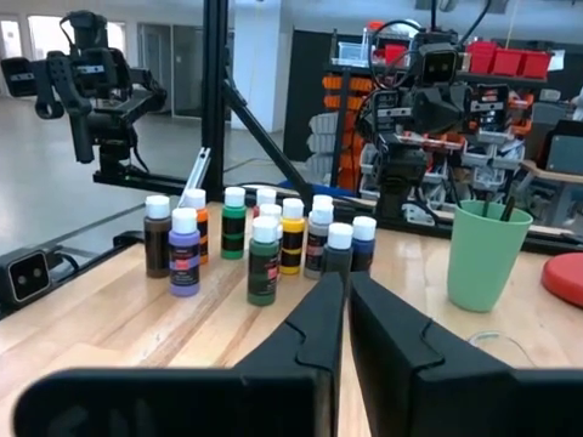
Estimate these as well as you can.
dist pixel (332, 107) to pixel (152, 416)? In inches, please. Roughly 111.8 inches.
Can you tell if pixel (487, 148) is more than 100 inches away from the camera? Nope.
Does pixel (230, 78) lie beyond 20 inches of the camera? Yep.
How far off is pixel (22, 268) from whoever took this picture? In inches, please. Roughly 16.1 inches.
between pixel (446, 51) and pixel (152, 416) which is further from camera Pixel (446, 51).
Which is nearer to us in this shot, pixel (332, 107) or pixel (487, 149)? Pixel (487, 149).
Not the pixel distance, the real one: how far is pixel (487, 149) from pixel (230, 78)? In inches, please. Roughly 69.0 inches.
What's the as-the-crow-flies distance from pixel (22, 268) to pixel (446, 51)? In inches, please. Roughly 22.3 inches.
